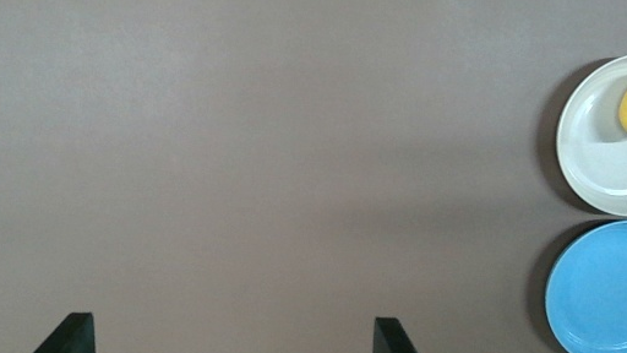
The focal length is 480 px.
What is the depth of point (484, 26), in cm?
56.2
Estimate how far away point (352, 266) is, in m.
0.59
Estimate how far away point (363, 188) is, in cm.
58.4
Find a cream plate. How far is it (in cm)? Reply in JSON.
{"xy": [596, 150], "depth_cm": 57.0}
